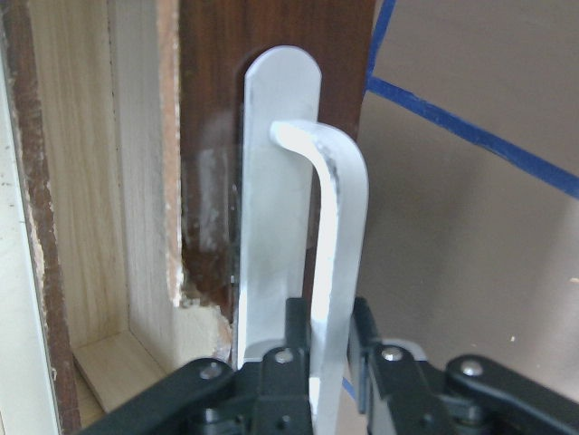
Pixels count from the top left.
- If I'm looking through this camera, how far away is the point at column 44, row 217?
- Its depth is about 0.216 meters.
- In this photo, does the point at column 517, row 90 lie less than 0.33 meters from the point the shot was taken from? Reply YES or NO.
- YES
- the depth at the point at column 111, row 215?
- I'd say 0.418 meters.
- Tell me the distance between the point at column 512, row 147 and the point at column 44, row 217.
- Approximately 0.250 meters.
- Answer this for the image: the point at column 565, row 294 closer to the camera than the point at column 203, row 146? Reply YES or NO.
- NO
- Of the point at column 381, row 81 and the point at column 512, row 147, which is a longer way from the camera?
- Looks like the point at column 381, row 81.
